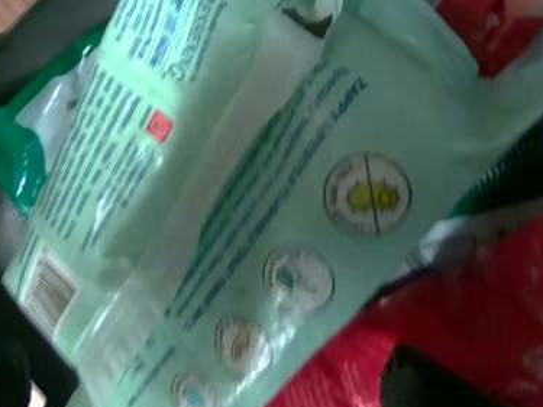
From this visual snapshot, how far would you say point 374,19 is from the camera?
7.9cm

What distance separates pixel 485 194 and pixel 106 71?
0.280 feet

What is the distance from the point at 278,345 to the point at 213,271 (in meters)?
0.018

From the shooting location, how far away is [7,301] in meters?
0.149

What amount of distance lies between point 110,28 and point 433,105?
0.064m

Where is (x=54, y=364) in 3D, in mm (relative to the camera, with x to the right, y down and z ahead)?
(-75, 56, 154)

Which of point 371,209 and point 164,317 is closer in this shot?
point 371,209

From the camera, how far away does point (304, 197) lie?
7.9cm

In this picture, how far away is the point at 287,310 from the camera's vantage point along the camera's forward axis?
0.275 feet

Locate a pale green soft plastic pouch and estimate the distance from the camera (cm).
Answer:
(271, 203), 8.1 cm

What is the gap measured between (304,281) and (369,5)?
0.047 metres

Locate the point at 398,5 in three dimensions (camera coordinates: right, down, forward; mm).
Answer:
(21, -33, 81)

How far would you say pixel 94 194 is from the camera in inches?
3.96

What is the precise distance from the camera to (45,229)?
10.9 cm

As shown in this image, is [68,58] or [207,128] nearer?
[207,128]

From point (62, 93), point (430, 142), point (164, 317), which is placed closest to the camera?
point (430, 142)

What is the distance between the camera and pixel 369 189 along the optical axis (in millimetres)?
75

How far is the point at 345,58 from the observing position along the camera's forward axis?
7.4 cm
